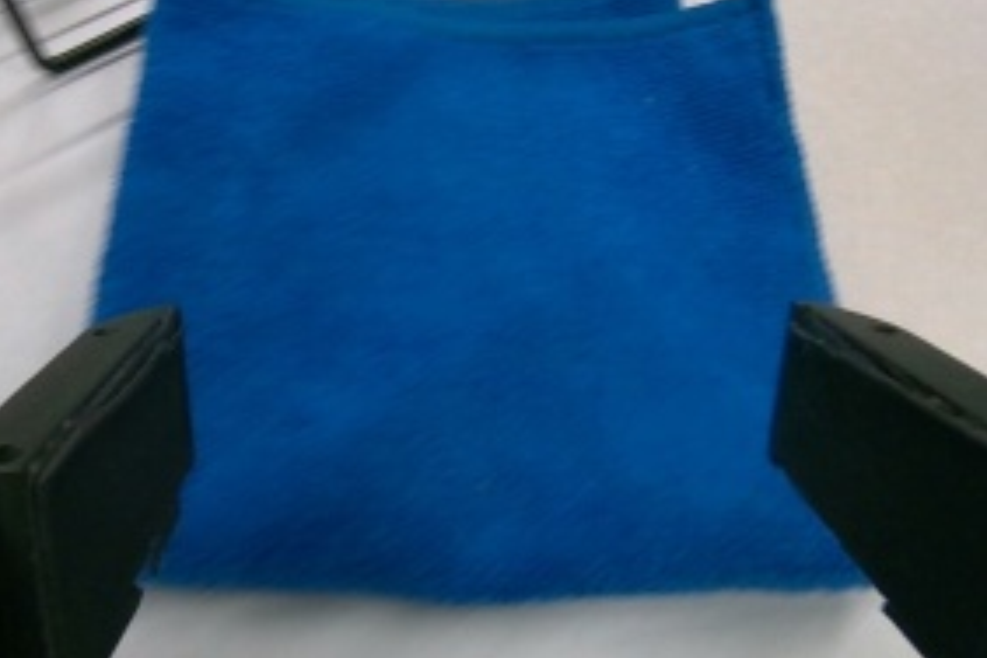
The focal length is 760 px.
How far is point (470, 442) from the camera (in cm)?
14.7
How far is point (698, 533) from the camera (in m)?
0.139
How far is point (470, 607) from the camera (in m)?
0.145
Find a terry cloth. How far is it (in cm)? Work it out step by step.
Pixel: (463, 222)
Edges: (99, 285), (823, 274)
Span in the image = √((823 - 99)² + (285 - 274)²) = 724 px
Physical span ≈ 15.7 cm
Distance from the camera = focal length · physical span / span in the image = 760 · 15.7 / 724 = 16.5 cm
